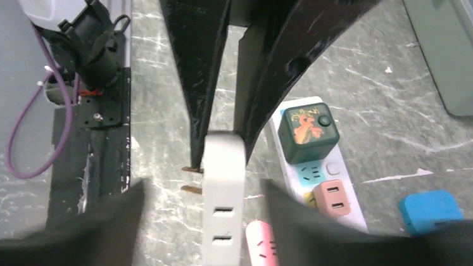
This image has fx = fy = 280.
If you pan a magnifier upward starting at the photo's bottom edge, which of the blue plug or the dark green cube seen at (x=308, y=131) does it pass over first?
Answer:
The blue plug
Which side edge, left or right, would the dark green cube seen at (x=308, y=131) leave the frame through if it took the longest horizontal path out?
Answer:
Left
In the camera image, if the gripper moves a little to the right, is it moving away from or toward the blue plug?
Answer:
Toward
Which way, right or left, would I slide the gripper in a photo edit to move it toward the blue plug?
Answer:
Right
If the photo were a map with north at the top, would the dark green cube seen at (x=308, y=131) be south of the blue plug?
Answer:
No
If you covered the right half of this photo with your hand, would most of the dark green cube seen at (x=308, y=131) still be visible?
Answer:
No
